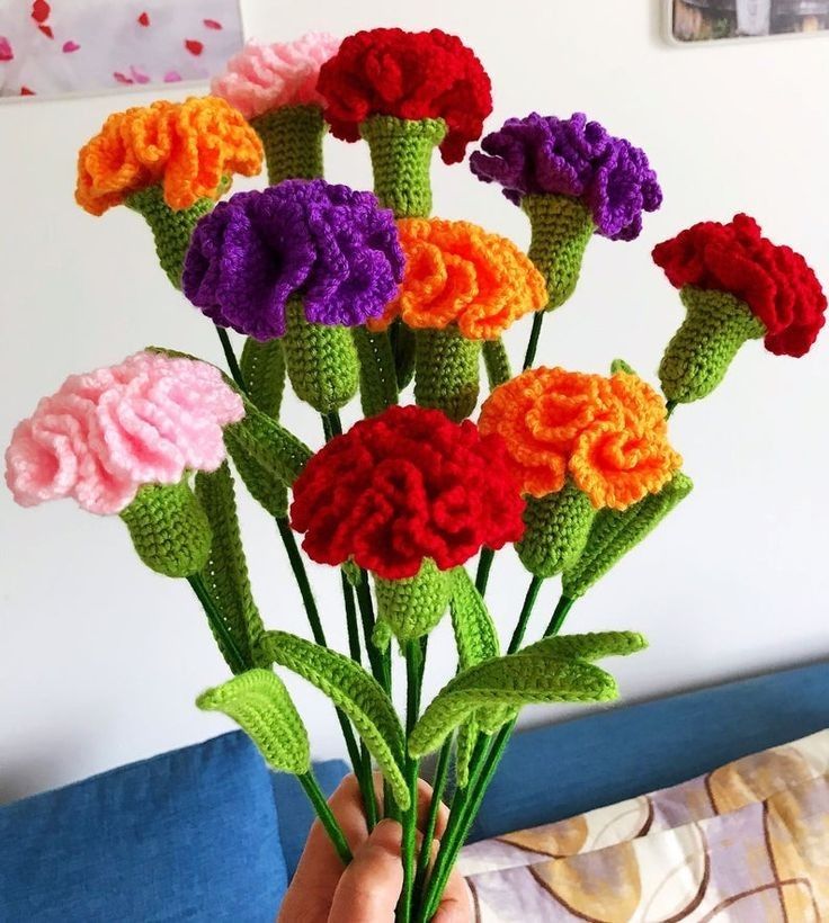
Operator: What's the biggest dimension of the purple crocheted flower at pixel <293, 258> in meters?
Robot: 0.071
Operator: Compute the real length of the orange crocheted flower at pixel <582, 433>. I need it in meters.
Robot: 0.070
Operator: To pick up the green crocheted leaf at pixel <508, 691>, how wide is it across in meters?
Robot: 0.018
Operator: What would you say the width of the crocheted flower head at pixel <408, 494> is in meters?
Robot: 0.071
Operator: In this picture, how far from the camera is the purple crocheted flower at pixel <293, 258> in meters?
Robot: 0.435
